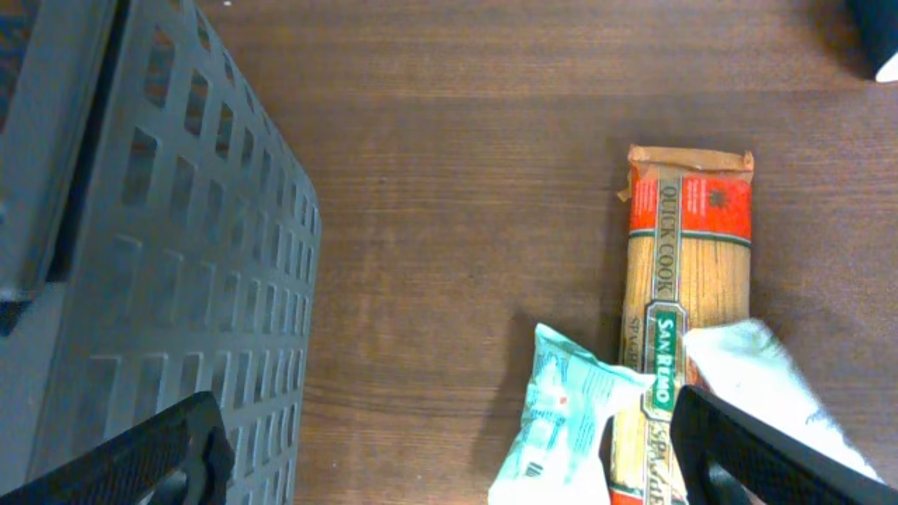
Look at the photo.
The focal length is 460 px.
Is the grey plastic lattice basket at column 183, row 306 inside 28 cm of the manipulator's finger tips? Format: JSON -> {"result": true}
